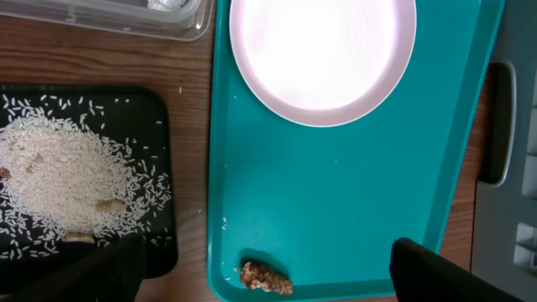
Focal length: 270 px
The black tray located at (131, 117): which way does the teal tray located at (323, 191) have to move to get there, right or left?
left

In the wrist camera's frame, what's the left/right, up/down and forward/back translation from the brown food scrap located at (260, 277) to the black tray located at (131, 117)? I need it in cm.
left 12.3 / up 17.4 / back 4.5

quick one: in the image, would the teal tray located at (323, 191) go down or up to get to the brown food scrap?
down

